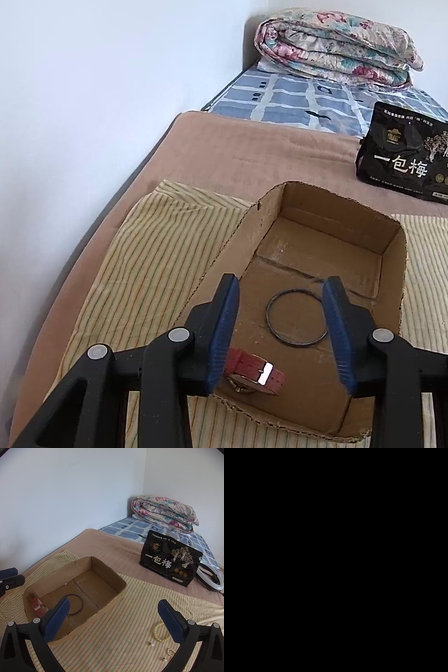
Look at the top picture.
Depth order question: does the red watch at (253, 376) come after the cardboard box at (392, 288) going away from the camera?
No.

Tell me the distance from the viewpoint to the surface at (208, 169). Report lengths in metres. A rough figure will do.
0.47 m.

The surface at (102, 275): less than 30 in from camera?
Yes.

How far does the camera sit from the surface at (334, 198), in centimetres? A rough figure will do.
32 cm.

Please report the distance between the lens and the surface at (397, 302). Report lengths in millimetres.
220 mm.

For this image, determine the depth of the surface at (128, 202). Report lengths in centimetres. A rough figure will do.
41 cm.

